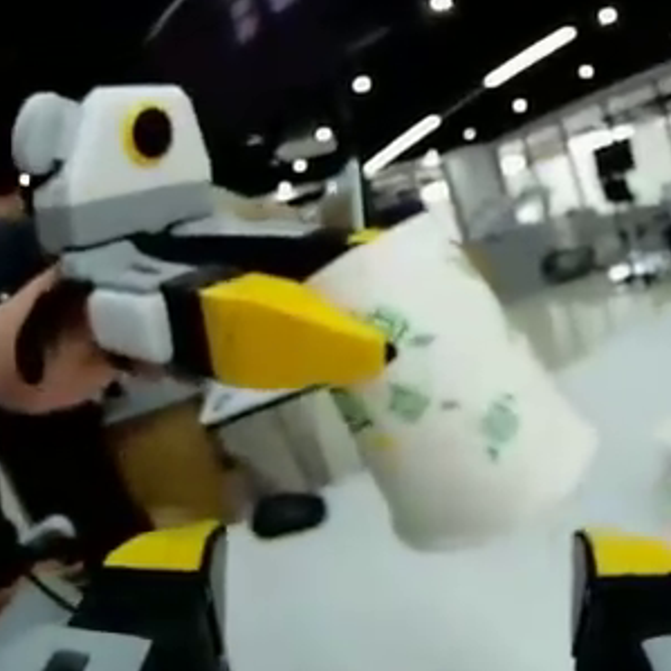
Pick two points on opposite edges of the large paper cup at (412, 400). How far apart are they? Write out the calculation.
Real size ≈ 5.5 cm
Opposite edges: (352, 434), (522, 339)
Apparent size = sqrt((522 - 352)^2 + (434 - 339)^2) = 195 px
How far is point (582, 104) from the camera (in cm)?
514.6
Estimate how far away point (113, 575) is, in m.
0.08
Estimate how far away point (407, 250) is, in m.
0.12
